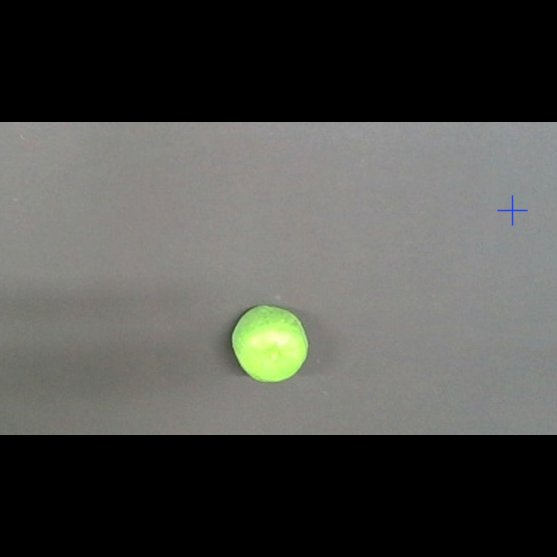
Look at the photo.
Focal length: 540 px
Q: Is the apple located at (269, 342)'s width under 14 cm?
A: yes
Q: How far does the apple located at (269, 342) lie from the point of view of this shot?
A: 52.3 cm
